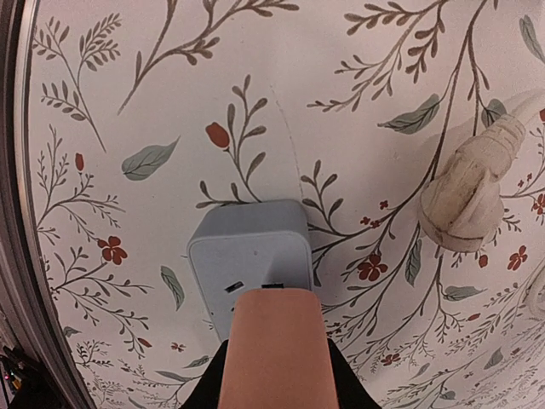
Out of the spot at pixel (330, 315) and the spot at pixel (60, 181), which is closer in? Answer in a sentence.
Between the spot at pixel (60, 181) and the spot at pixel (330, 315), the nearer to the camera turns out to be the spot at pixel (60, 181).
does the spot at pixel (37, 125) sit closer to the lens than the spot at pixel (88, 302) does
Yes
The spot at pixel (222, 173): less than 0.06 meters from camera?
No
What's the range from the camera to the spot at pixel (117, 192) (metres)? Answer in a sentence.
The spot at pixel (117, 192) sits 0.120 meters from the camera.
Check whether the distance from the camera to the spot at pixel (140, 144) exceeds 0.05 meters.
Yes
